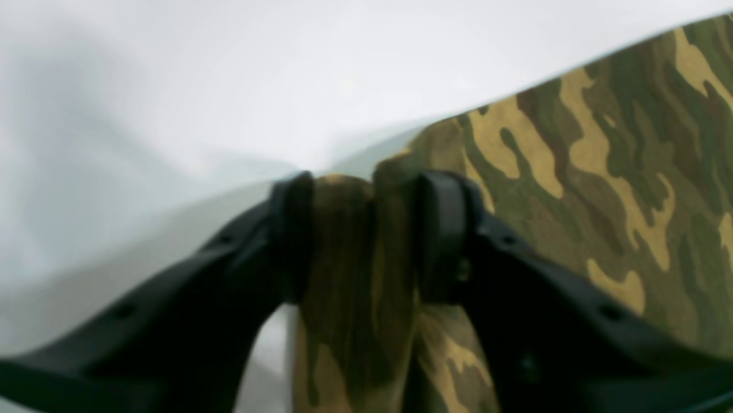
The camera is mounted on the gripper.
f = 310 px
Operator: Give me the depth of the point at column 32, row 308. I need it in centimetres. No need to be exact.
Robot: 11
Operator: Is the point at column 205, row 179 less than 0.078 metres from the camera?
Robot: No
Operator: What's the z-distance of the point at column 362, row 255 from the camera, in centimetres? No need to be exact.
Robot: 10
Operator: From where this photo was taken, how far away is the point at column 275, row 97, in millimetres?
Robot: 110
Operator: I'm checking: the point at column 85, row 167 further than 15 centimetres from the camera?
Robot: No
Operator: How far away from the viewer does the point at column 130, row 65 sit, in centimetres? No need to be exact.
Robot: 11
